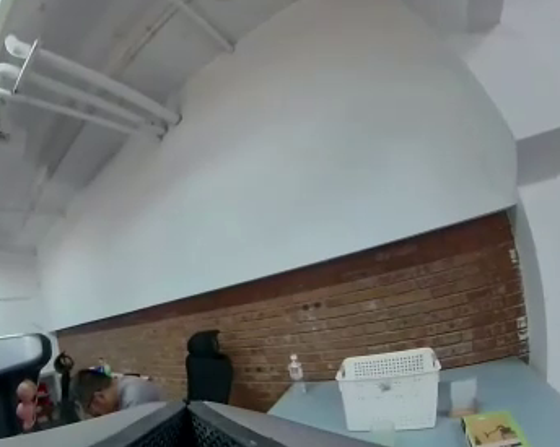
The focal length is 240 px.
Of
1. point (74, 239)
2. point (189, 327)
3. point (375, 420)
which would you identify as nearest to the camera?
point (375, 420)

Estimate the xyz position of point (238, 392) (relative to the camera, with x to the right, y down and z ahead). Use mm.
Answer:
(-220, 1188, 1479)

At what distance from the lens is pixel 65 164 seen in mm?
1980

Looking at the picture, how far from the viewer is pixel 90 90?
140.6cm

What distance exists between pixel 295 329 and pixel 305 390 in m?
0.374

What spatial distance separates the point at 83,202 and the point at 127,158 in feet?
3.170

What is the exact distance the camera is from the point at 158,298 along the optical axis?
170.0 centimetres

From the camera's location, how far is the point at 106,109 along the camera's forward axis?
1.518 metres

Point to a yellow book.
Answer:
(498, 436)

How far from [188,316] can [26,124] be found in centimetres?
231.3

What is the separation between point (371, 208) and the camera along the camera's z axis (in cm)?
130.2

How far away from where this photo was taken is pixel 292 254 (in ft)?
4.606

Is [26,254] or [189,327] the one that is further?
[26,254]

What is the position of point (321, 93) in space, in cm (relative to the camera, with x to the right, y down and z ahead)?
(27.5, -76.4, 149.9)

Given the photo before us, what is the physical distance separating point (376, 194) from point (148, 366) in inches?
89.22

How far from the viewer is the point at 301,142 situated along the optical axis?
1.494 metres

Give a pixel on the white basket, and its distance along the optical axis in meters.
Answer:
(389, 390), 0.753 meters

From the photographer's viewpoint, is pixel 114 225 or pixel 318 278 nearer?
pixel 318 278

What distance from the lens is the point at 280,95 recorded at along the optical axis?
5.217 feet
